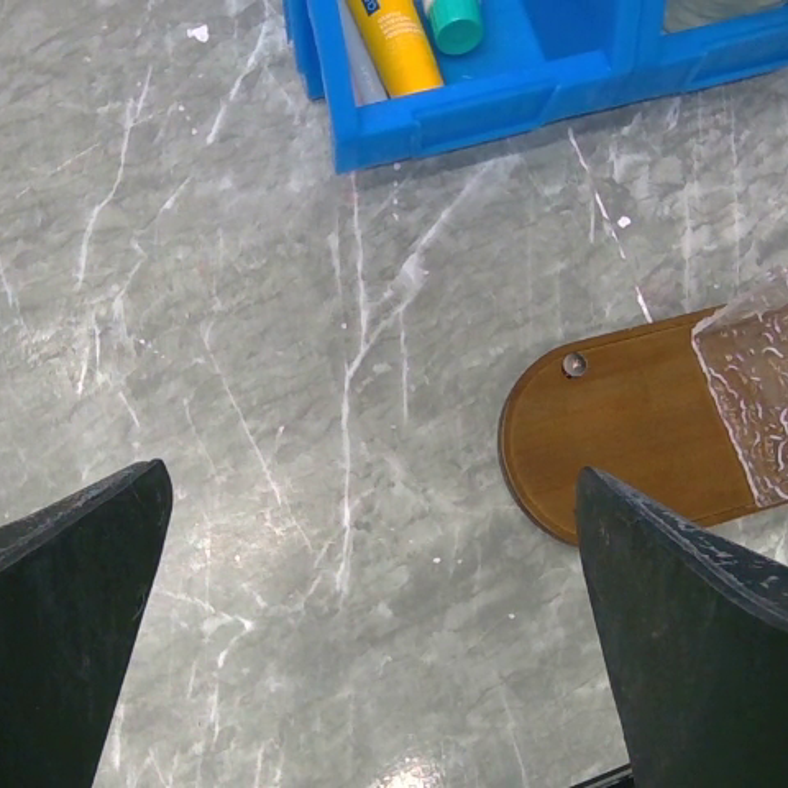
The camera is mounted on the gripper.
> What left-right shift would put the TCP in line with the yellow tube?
1.0 cm to the right.
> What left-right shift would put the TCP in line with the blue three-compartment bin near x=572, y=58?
8.8 cm to the right.
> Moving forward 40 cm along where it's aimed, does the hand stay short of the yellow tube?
Nope.
